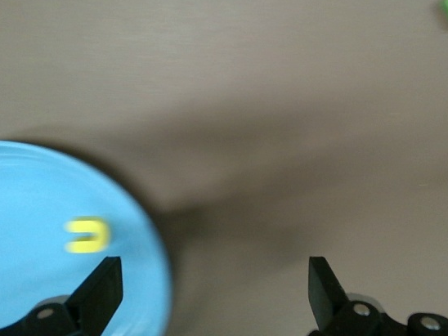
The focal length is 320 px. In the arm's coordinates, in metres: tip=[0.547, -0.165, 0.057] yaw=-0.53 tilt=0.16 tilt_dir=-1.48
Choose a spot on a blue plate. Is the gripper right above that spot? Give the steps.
Blue plate: at (21, 189)
Where the gripper would land: (213, 211)
Error right in the picture ~ -0.123 m
Error up in the picture ~ 0.026 m
Picture right, in the arm's axes = (cos(yaw), sin(yaw)) = (cos(-0.53), sin(-0.53)) = (0.863, -0.506)
Picture up, in the arm's axes = (-sin(yaw), cos(yaw)) = (0.506, 0.863)
Move = error right * picture right + error up * picture up = -0.123 * (0.863, -0.506) + 0.026 * (0.506, 0.863) = (-0.093, 0.085) m
Target = tip + move = (0.547, -0.165) + (-0.093, 0.085) = (0.454, -0.080) m
Distance to move = sqrt((-0.093)**2 + 0.085**2) = 0.126 m
Lined up (within 0.02 m)? 0.126 >= 0.02, so no
